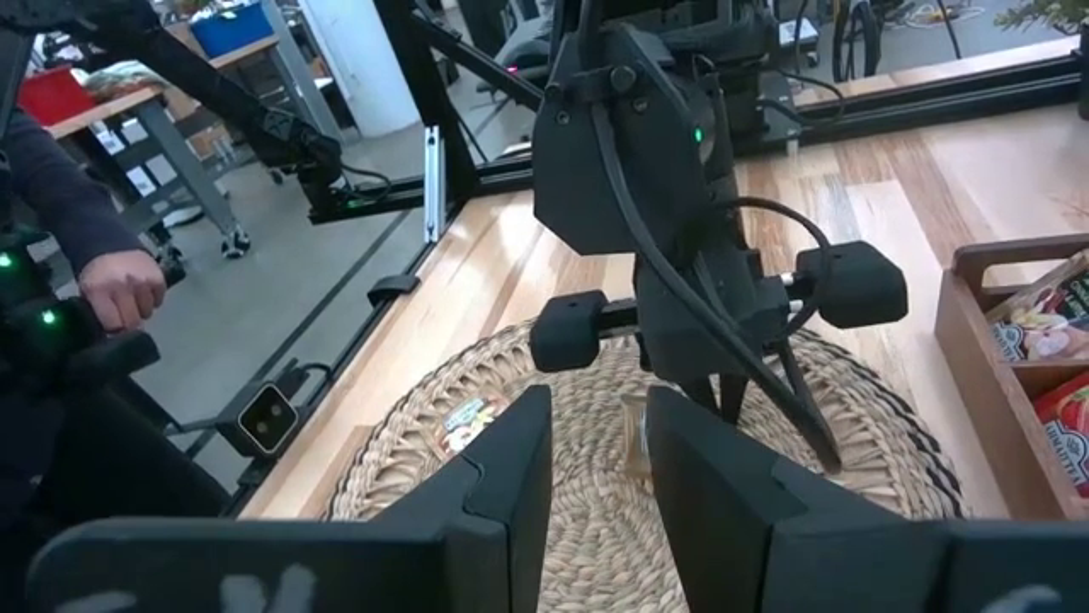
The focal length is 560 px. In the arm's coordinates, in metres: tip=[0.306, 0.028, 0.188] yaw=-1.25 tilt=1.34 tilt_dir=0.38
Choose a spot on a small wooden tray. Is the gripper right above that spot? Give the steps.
Small wooden tray: at (999, 383)
Spot straight below the gripper: below the picture
Error right in the picture ~ 0.180 m
Error up in the picture ~ 0.123 m
Picture right, in the arm's axes = (cos(yaw), sin(yaw)) = (cos(-1.25), sin(-1.25)) = (0.315, -0.949)
Picture up, in the arm's axes = (-sin(yaw), cos(yaw)) = (0.949, 0.315)
Move = error right * picture right + error up * picture up = 0.180 * (0.315, -0.949) + 0.123 * (0.949, 0.315) = (0.173, -0.132) m
New position = tip + move = (0.306, 0.028) + (0.173, -0.132) = (0.479, -0.104) m
Distance to move = sqrt(0.173**2 + (-0.132)**2) = 0.218 m
Lined up (within 0.02 m)? 0.218 >= 0.02, so no
